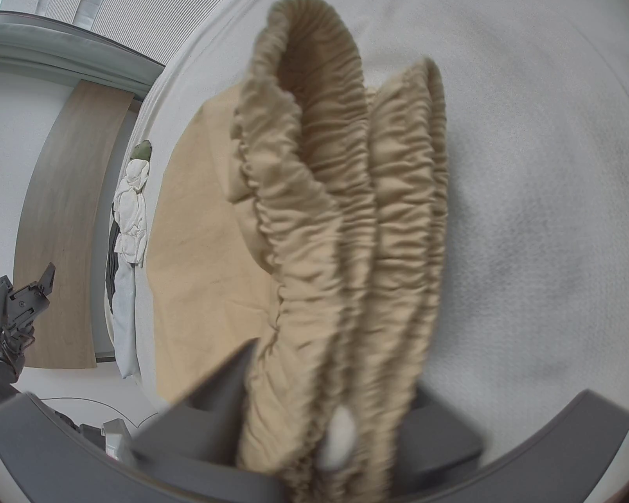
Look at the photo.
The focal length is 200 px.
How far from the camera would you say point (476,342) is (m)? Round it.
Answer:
0.06 m
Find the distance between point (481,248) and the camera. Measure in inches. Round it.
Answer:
2 in
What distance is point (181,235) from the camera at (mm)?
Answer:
138 mm
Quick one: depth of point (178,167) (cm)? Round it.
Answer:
12 cm
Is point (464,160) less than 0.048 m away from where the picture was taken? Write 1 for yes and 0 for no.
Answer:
0
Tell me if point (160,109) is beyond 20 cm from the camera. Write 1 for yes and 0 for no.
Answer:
1
